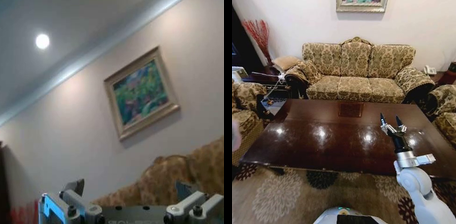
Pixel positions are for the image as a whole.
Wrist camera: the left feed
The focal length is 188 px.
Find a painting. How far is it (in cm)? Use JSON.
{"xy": [141, 93], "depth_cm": 232.3}
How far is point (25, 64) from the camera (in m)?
2.434
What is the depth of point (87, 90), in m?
2.564
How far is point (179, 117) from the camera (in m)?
2.163
